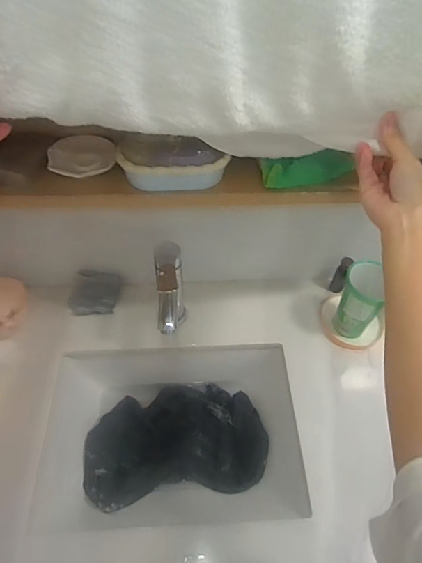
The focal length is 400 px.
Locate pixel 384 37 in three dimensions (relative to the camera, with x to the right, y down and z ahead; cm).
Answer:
(14.0, -19.6, 32.0)

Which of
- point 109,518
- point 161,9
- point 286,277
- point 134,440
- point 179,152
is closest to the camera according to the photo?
point 161,9

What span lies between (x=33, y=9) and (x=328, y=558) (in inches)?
26.38

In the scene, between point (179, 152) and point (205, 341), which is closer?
point (179, 152)

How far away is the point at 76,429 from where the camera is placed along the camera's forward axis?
0.704 m

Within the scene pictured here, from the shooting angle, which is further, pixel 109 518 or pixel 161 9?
pixel 109 518

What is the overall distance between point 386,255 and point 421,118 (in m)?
0.133

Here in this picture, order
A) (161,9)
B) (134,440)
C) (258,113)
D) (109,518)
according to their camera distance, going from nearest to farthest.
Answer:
(161,9)
(258,113)
(109,518)
(134,440)

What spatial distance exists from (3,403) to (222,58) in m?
0.600

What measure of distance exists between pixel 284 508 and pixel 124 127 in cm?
56.2

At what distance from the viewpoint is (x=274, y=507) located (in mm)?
606

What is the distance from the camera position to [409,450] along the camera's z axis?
1.033ft

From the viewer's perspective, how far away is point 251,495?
653 mm

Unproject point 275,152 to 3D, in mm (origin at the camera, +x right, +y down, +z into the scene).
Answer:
(78, -156, 484)

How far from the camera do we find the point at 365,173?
41.7 cm

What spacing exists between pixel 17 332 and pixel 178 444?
35.1 centimetres

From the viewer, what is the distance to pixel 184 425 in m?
0.746

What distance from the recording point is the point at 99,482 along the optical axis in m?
0.658

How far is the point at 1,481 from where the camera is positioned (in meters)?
0.580

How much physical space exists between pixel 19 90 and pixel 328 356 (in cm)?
61.2

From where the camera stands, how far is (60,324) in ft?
2.364

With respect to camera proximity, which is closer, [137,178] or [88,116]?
[88,116]

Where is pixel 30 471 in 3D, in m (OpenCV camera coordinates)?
(-0.266, 0.281, 0.594)
